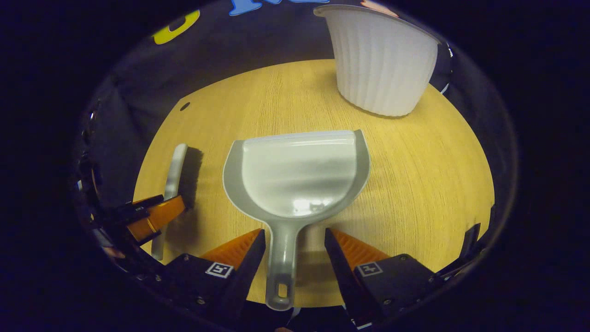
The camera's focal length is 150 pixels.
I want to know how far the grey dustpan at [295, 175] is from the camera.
About 22 centimeters from the camera.
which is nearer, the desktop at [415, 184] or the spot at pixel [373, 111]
The desktop at [415, 184] is the nearer one.
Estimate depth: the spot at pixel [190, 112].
43 centimeters.
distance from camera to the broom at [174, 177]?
Estimated at 21 centimeters.
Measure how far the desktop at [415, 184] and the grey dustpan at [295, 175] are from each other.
That's roughly 20 centimeters.
